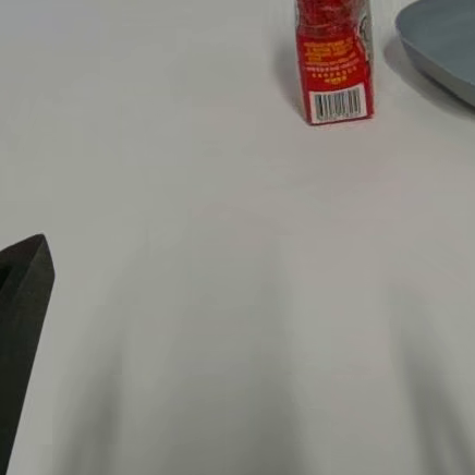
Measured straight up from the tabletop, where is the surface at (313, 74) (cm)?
2.9
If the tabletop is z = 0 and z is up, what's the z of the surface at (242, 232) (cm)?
0.0
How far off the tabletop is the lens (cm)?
18.3
